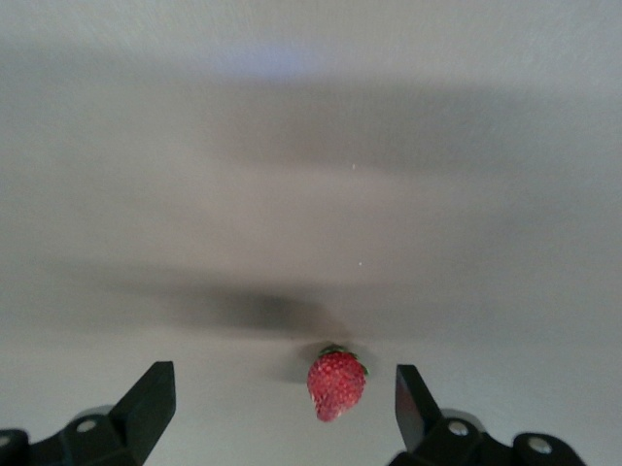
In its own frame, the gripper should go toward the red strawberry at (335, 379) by two centimetres to the right and two centimetres down.
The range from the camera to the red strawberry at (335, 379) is nineteen centimetres.
